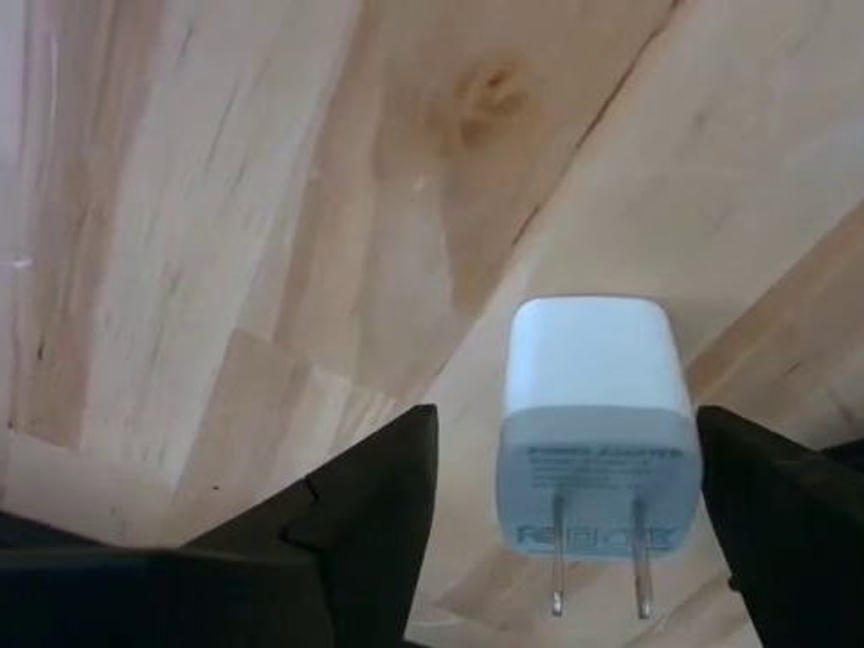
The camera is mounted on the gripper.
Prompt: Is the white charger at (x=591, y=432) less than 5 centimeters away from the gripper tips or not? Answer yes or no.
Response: Yes

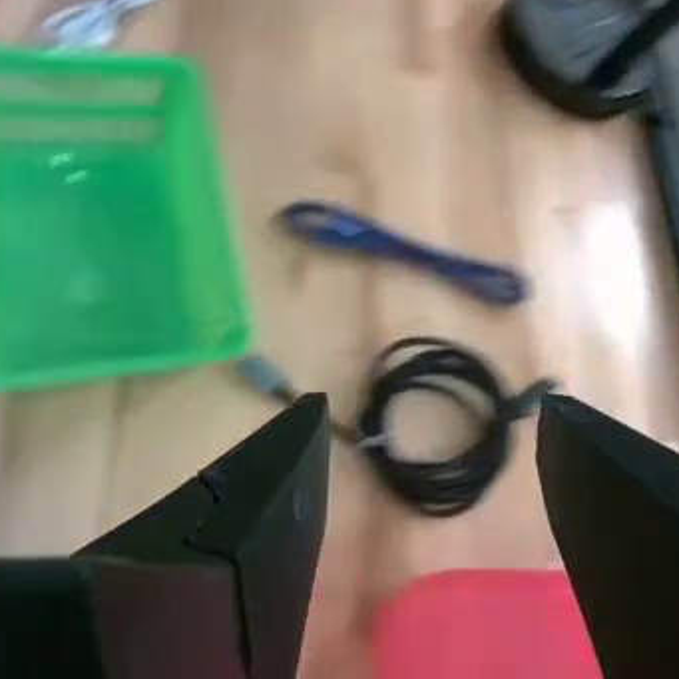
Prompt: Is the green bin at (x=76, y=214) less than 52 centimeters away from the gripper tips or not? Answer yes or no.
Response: Yes

